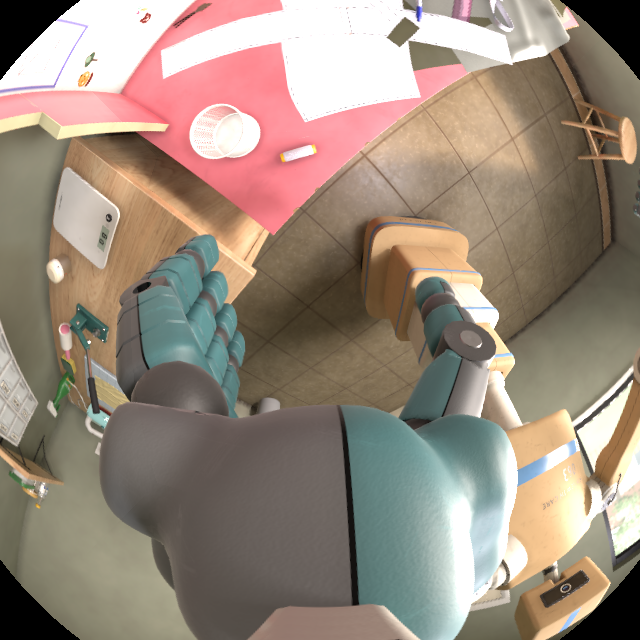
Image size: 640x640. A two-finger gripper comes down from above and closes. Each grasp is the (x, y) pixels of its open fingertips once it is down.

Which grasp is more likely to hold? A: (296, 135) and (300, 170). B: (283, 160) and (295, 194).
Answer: A

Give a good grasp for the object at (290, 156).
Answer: [[294, 142], [302, 164]]

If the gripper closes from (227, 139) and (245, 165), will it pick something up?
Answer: Yes

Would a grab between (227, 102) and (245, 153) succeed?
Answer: Yes

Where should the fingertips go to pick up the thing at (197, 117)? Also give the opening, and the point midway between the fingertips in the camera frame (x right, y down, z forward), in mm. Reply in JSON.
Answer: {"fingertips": [[215, 160], [233, 104]], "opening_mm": 90, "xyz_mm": [-138, -269, 252]}

